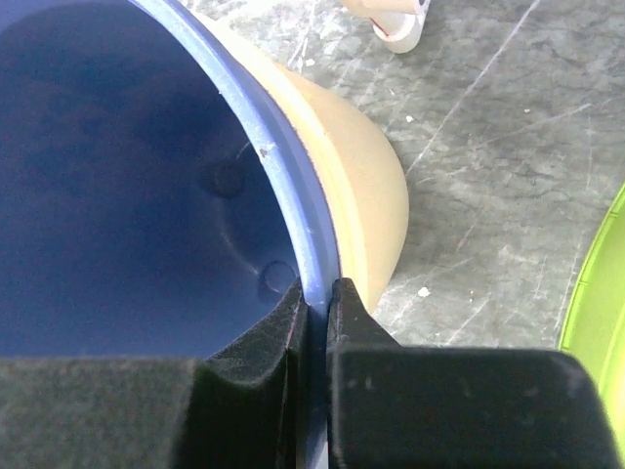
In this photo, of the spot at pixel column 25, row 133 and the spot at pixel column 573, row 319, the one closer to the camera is the spot at pixel column 25, row 133.
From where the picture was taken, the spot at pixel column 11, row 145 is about 9.4 inches away.
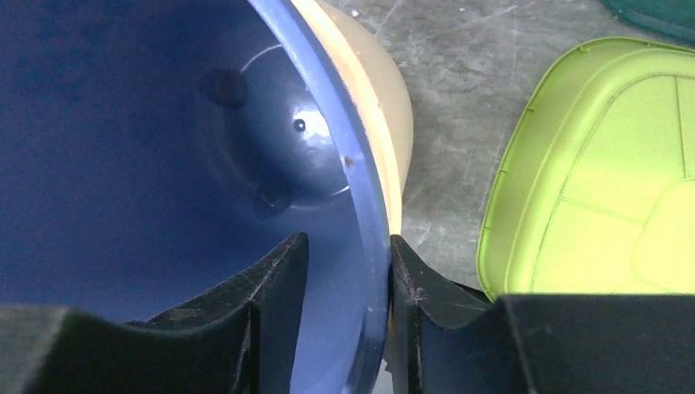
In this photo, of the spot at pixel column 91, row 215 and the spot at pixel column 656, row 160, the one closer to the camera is the spot at pixel column 91, row 215.
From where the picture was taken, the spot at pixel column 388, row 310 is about 4.6 inches away.
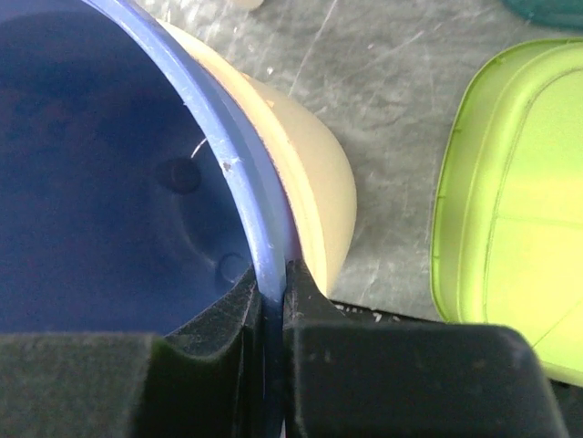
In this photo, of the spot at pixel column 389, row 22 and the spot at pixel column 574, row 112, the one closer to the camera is the spot at pixel column 574, row 112.
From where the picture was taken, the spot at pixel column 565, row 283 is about 10.7 inches away.
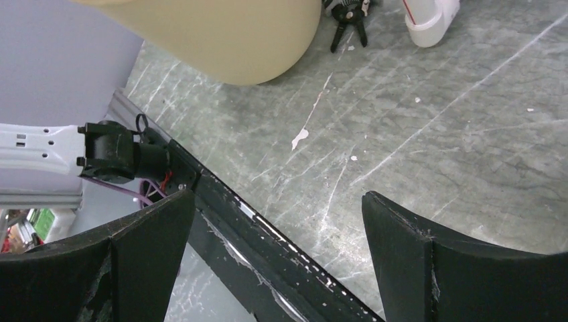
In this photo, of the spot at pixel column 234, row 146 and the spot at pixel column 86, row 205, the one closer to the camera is the spot at pixel column 234, row 146.
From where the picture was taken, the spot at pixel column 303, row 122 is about 15.6 inches away.
